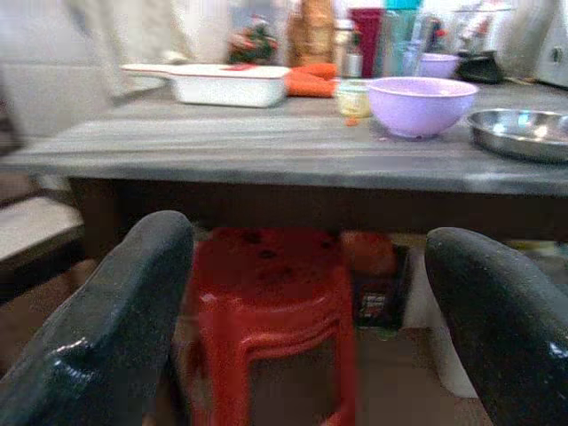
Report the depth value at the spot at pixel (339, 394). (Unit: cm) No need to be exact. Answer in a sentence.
The spot at pixel (339, 394) is at a depth of 75cm.

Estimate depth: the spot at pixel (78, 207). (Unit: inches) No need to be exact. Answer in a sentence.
In camera coordinates, the spot at pixel (78, 207) has a depth of 18in.

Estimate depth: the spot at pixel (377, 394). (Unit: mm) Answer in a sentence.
The estimated depth of the spot at pixel (377, 394) from the camera is 909mm.

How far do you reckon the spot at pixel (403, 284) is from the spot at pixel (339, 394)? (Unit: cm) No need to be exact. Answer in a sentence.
Going straight from the spot at pixel (403, 284) to the spot at pixel (339, 394) covers 40cm.

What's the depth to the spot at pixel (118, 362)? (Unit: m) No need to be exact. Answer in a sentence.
From where the picture was taken, the spot at pixel (118, 362) is about 0.06m away.

